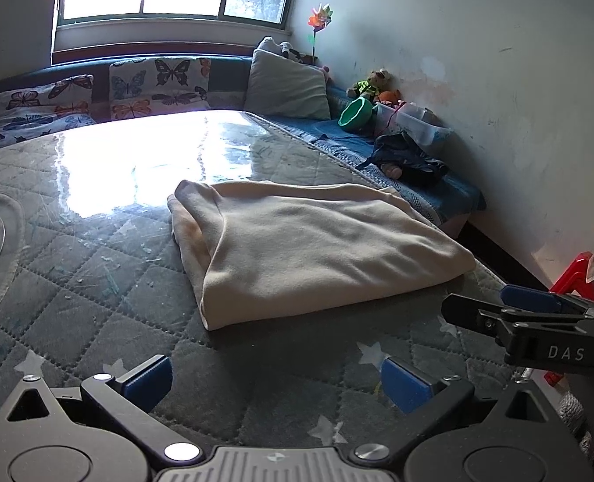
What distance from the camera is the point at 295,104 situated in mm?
2097

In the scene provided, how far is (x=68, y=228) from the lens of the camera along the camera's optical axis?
0.818 ft

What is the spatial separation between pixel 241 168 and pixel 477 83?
73.89 inches

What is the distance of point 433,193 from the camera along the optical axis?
1453mm

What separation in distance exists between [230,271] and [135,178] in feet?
0.755

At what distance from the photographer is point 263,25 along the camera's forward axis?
2.622 meters

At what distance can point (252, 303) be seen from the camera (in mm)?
193

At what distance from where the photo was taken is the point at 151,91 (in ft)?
5.162

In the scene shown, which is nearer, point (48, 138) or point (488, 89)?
point (48, 138)

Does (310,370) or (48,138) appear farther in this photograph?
(48,138)

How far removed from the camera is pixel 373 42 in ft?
6.853

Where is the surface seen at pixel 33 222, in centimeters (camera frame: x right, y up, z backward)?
(-26.1, 2.7, -24.4)

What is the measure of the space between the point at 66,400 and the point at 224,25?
306.0 cm

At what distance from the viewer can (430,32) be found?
170.8 cm

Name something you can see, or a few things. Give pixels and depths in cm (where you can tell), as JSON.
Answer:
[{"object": "cream garment", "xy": [310, 248], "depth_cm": 25.2}, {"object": "red stool", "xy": [578, 274]}, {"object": "quilted grey table cover", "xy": [91, 305], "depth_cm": 18.4}]

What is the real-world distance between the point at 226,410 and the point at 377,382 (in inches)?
3.79

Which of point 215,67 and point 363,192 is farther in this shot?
point 215,67

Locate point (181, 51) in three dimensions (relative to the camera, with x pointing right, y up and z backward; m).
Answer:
(-0.799, 1.415, -1.959)
